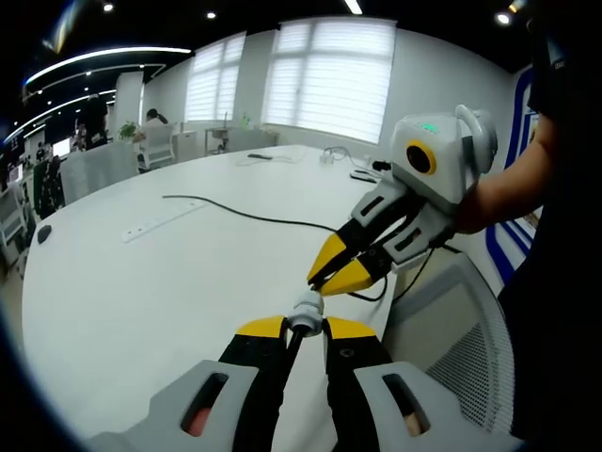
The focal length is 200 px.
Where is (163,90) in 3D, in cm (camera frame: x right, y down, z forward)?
(-423.6, -413.4, 376.9)

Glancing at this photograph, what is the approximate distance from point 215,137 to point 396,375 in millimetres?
3539

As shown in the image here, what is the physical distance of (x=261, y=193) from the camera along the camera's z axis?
711mm

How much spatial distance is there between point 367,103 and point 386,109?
10.19 inches

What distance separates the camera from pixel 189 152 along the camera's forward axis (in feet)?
9.83

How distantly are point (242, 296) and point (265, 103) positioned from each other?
3.12 metres

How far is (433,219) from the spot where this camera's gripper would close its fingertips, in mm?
126

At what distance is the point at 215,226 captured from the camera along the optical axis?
1.591 feet

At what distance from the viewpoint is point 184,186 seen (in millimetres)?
683

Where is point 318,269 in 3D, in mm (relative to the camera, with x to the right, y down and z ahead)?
(13, 37, 174)

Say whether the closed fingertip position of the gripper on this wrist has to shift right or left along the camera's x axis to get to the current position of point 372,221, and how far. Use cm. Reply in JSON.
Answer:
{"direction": "right", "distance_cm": 5.8}

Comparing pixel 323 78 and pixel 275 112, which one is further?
pixel 275 112

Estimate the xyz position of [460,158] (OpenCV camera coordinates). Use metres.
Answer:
(0.106, -0.047, 0.098)

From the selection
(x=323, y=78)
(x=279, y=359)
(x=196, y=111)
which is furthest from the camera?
(x=196, y=111)

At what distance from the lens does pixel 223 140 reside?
9.435ft

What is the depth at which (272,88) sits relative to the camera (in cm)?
246.3

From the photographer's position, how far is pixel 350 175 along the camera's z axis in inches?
45.64

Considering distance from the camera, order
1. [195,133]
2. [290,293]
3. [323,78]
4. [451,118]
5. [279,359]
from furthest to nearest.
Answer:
1. [195,133]
2. [323,78]
3. [290,293]
4. [451,118]
5. [279,359]

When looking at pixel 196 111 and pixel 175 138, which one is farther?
pixel 196 111

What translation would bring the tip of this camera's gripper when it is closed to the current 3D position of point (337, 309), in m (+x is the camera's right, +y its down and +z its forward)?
(0.054, 0.082, 0.207)

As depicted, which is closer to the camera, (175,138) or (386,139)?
(386,139)

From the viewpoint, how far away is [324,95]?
218.9 centimetres

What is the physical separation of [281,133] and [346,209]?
2.42 m

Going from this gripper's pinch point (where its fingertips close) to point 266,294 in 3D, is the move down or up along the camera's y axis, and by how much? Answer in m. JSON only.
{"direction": "down", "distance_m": 0.057}

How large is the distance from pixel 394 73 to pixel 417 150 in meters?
2.49

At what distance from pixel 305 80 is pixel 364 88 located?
0.84m

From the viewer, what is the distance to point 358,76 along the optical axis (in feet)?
6.16
